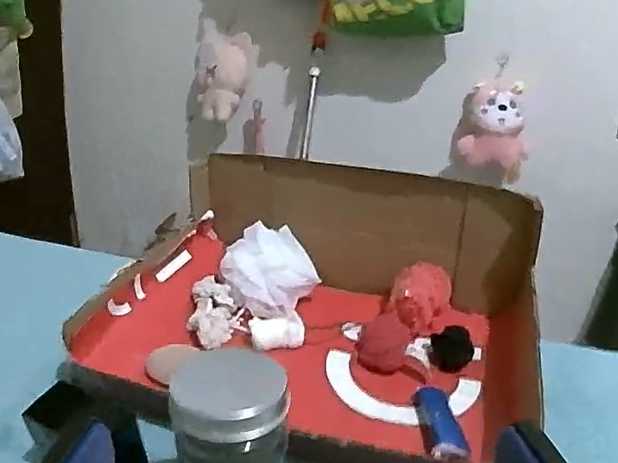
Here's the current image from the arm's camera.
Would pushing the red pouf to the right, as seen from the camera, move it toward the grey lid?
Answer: no
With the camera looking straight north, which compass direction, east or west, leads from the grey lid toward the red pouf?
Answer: east
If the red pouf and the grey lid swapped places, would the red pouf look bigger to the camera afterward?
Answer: yes
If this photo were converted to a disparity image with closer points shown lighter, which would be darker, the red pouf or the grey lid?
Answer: the red pouf
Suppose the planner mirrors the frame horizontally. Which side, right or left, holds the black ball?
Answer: left
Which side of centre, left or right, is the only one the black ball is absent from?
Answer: left
